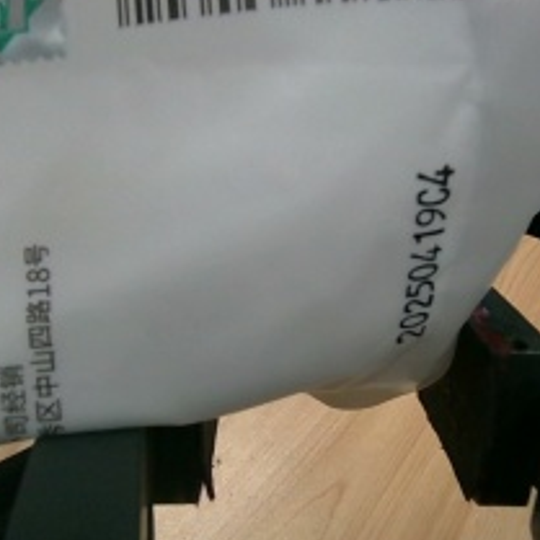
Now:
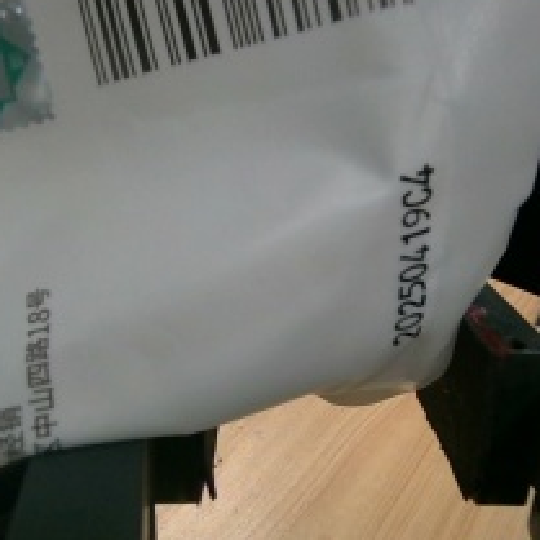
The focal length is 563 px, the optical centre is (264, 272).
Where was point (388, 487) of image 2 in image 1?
[406, 432]
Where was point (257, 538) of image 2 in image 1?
[273, 483]
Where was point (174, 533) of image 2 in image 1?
hidden
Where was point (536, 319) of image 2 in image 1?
out of view
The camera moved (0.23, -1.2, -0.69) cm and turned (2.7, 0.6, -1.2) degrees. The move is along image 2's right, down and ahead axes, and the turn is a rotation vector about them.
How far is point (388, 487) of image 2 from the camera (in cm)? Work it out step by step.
Match in image 1: (406, 432)
Lens distortion: small
Corrected for the turn = (406, 432) rotated by (-2.7, -0.6, 1.2) degrees = (398, 464)
Shift in y = 464 − 487 = -23 px
Pixels from centre = 464 − 272 = 192 px
Depth = (focal length × move down − pixels from centre × move ahead) / shift = (563 × (-1.2) − 192 × (-0.69)) / (-23) = (-675.6 − (-132.48)) / (-23) = -543.12 / (-23) = 23.6 cm
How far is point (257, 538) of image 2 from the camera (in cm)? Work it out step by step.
Match in image 1: (273, 483)
Lens distortion: small
Corrected for the turn = (273, 483) rotated by (-2.7, -0.6, 1.2) degrees = (262, 514)
Shift in y = 514 − 538 = -24 px
Pixels from centre = 514 − 272 = 242 px
Depth = (focal length × move down − pixels from centre × move ahead) / shift = (563 × (-1.2) − 242 × (-0.69)) / (-24) = (-675.6 − (-166.98)) / (-24) = -508.62 / (-24) = 21.2 cm
